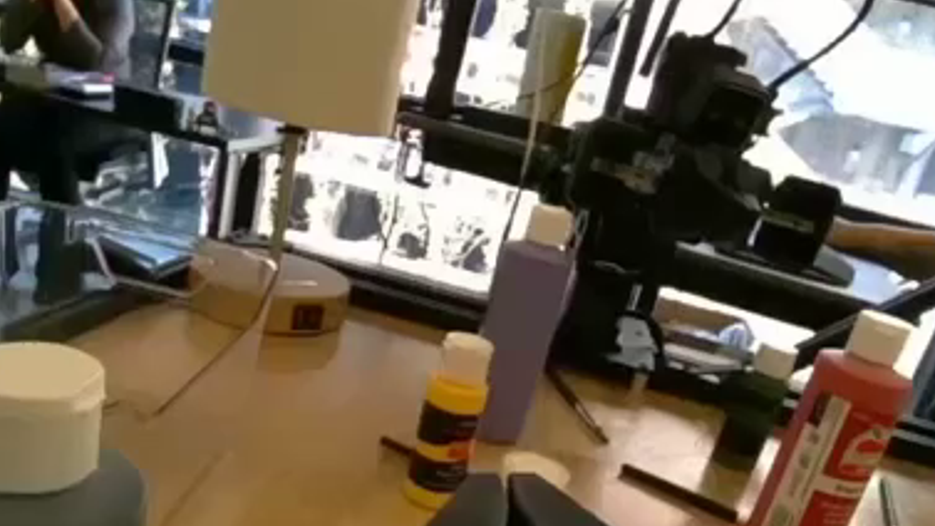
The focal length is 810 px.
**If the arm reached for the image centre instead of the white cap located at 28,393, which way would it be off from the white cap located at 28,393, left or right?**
right

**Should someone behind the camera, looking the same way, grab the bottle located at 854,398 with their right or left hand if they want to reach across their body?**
left

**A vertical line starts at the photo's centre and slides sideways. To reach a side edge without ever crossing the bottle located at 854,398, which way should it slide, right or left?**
left

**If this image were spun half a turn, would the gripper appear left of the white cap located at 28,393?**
yes

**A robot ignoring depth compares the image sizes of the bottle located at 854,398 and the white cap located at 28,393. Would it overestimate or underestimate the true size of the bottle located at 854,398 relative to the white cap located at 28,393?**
underestimate

